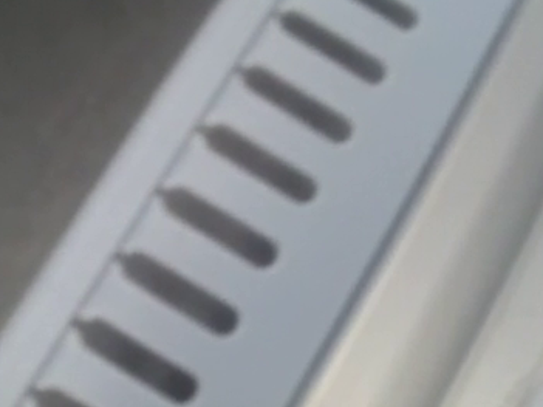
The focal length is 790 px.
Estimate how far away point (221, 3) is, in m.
0.113
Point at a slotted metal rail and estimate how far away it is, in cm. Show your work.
Location: (170, 305)
Edges: (74, 222), (313, 370)
Span in the image = √((313 − 74)² + (370 − 222)²) = 281 px
True span ≈ 3.9 cm
Distance from the camera = focal length × true span ÷ span in the image = 790 × 3.9 ÷ 281 = 11.0 cm
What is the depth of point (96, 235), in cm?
10.7
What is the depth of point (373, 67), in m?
0.114
